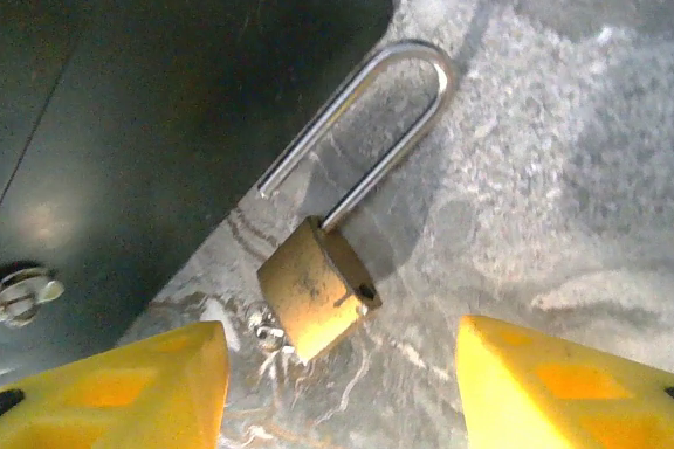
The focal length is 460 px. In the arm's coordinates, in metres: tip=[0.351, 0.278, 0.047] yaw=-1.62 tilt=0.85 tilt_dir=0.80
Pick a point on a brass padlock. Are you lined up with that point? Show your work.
Brass padlock: at (318, 290)
Going straight down, the gripper lands at: (413, 315)
Gap right in the image ~ -0.019 m
Gap up in the image ~ 0.006 m
Image right, in the arm's axes = (cos(yaw), sin(yaw)) = (cos(-1.62), sin(-1.62)) = (-0.049, -0.999)
Image up, in the arm's axes = (-sin(yaw), cos(yaw)) = (0.999, -0.049)
Move = gap right * image right + gap up * image up = -0.019 * (-0.049, -0.999) + 0.006 * (0.999, -0.049) = (0.007, 0.019) m
Goal = tip + move = (0.351, 0.278) + (0.007, 0.019) = (0.358, 0.297) m
Distance to move = sqrt(0.007**2 + 0.019**2) = 0.02025 m
Lined up (within 0.02 m)? 0.02025 >= 0.02, so no
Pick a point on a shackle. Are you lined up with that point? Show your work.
Shackle: at (404, 50)
Going straight down, the gripper lands at: (413, 315)
Gap right in the image ~ 0.002 m
Gap up in the image ~ 0.066 m
Image right, in the arm's axes = (cos(yaw), sin(yaw)) = (cos(-1.62), sin(-1.62)) = (-0.049, -0.999)
Image up, in the arm's axes = (-sin(yaw), cos(yaw)) = (0.999, -0.049)
Move = gap right * image right + gap up * image up = 0.002 * (-0.049, -0.999) + 0.066 * (0.999, -0.049) = (0.066, -0.005) m
Goal = tip + move = (0.351, 0.278) + (0.066, -0.005) = (0.417, 0.273) m
Distance to move = sqrt(0.066**2 + (-0.005)**2) = 0.066 m
Lined up (within 0.02 m)? 0.066 >= 0.02, so no
